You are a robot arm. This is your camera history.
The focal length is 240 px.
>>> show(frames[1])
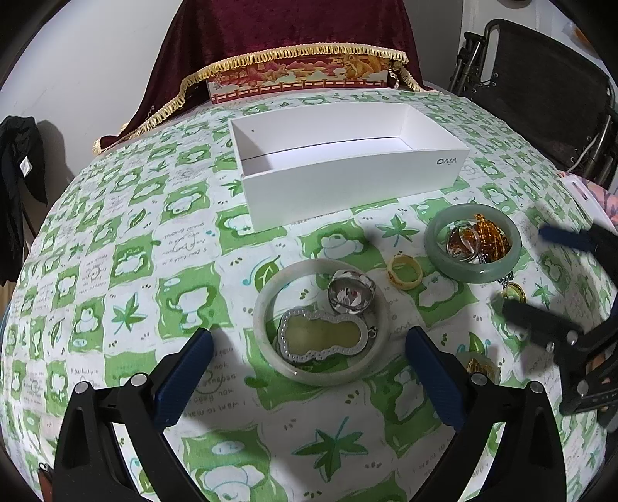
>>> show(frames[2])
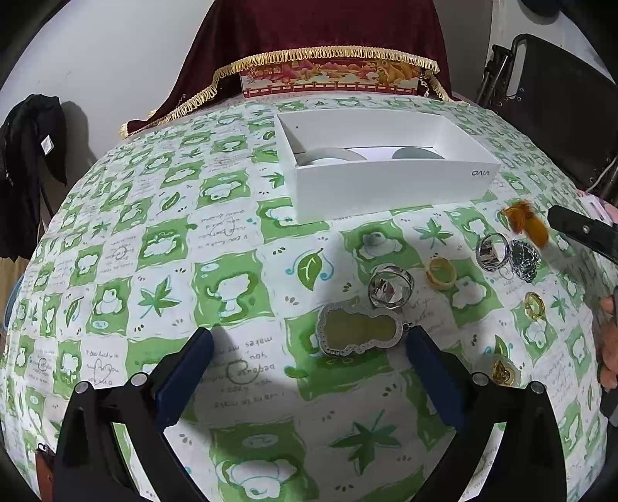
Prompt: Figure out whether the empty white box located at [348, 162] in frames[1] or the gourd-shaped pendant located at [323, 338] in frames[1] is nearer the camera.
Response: The gourd-shaped pendant sits closer.

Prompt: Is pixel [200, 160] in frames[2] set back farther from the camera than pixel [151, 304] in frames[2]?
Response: Yep.

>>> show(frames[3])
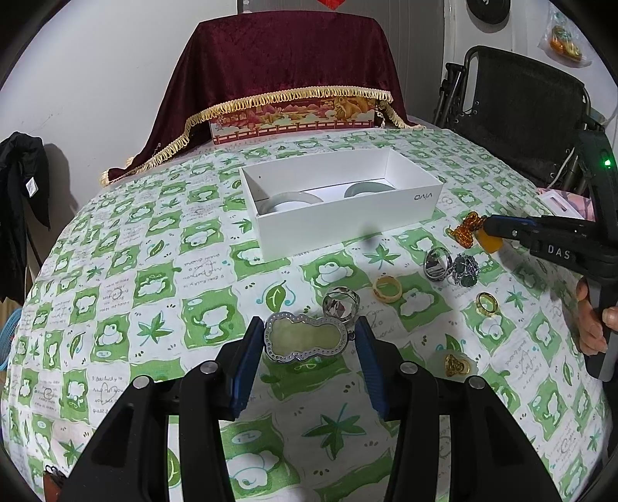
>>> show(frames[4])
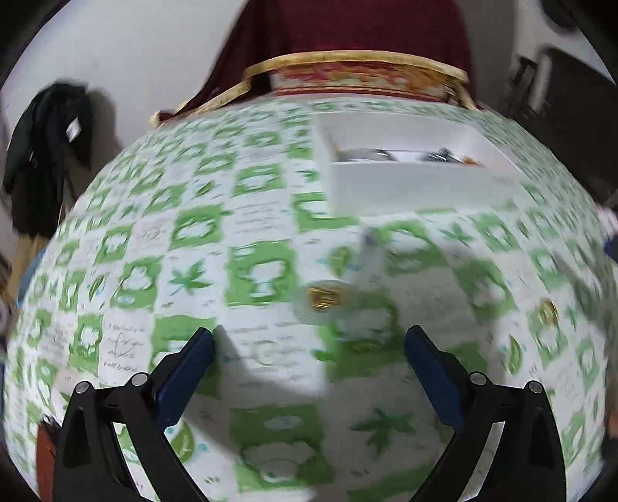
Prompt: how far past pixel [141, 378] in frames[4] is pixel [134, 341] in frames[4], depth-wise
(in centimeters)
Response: 4.8 cm more distance.

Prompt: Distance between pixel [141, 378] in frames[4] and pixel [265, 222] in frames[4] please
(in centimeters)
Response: That's roughly 12.5 cm.

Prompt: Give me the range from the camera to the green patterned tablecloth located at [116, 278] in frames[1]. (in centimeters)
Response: About 13.1 cm from the camera.

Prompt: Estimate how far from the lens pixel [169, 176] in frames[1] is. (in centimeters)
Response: Looks like 20.3 cm.

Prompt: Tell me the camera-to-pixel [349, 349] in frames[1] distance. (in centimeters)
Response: Roughly 10.7 cm from the viewpoint.

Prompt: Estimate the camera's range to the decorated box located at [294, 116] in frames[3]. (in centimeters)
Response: About 47.0 cm from the camera.

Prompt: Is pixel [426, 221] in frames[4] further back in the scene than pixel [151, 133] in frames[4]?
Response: Nope.

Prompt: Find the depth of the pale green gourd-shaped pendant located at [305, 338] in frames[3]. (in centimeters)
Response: About 11.9 cm from the camera.

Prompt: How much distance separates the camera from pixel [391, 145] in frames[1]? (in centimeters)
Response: I'd say 22.3 cm.

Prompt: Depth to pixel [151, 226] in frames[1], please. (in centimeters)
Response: 15.9 cm.

